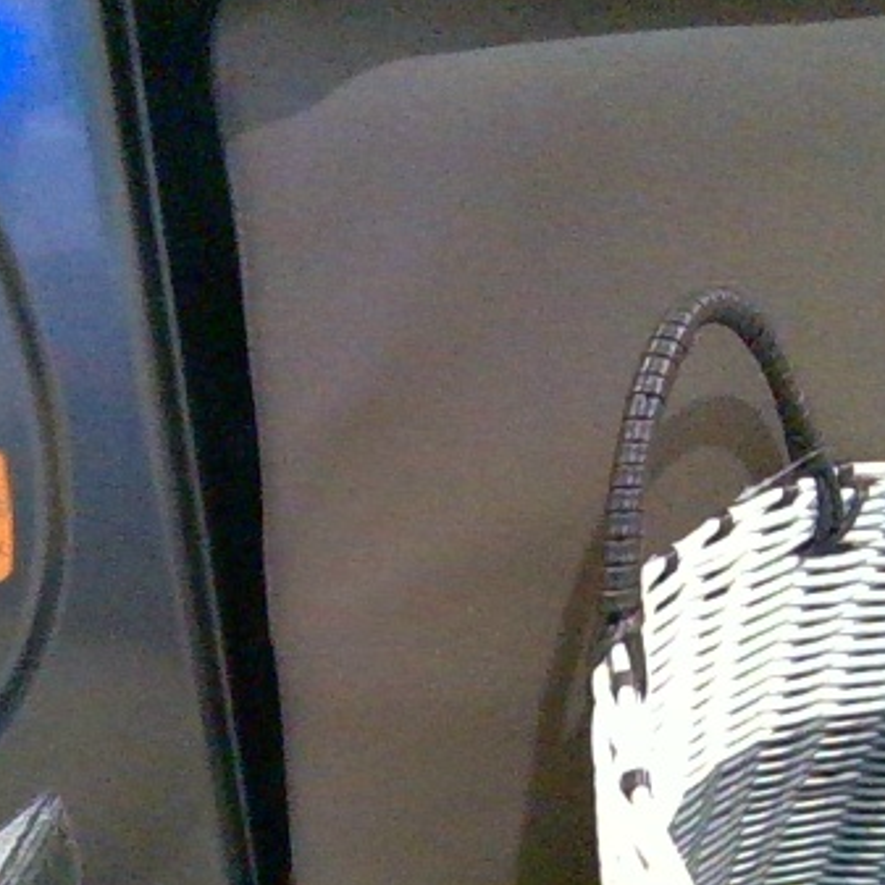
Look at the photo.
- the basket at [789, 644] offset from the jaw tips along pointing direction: 0.22m
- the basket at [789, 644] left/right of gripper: right
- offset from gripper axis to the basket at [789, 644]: 0.13m to the right; 0.13m down
